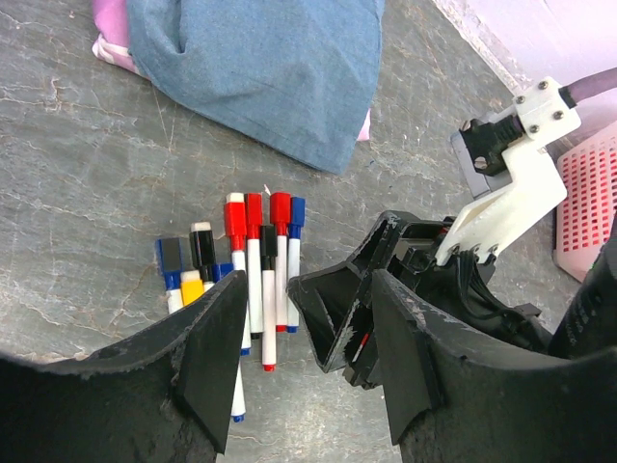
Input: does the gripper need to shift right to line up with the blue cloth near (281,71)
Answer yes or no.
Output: no
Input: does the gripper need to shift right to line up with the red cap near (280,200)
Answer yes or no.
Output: no
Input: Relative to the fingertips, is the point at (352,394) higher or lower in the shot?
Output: lower
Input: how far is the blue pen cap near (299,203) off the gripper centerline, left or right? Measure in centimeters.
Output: left: 0.9 cm
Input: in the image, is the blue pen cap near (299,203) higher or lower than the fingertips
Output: higher
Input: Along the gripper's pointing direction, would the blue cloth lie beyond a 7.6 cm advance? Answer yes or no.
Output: yes
